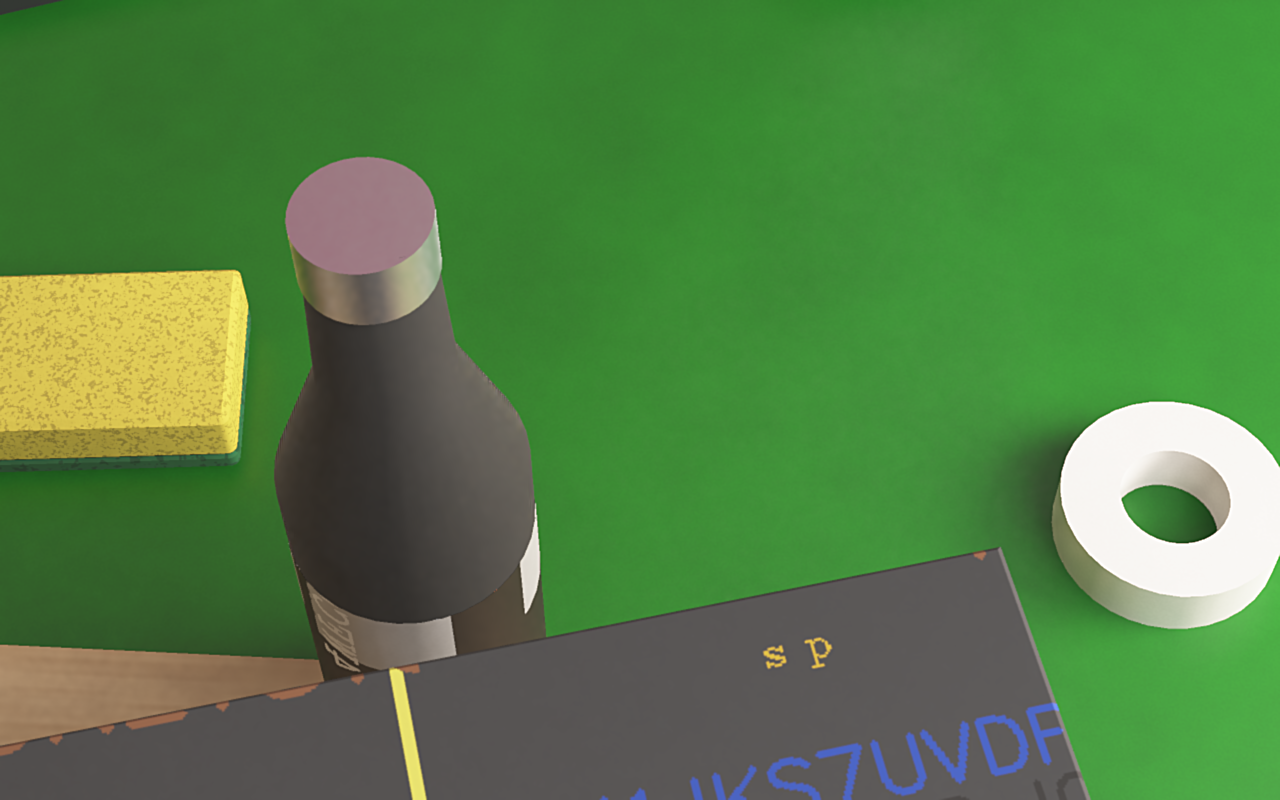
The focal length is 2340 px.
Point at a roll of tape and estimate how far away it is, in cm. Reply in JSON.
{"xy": [1145, 561], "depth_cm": 66.9}
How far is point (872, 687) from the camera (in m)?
0.35
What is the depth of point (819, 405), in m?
0.72
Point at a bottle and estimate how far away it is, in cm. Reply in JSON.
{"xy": [398, 442], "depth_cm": 50.8}
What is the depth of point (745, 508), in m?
0.70
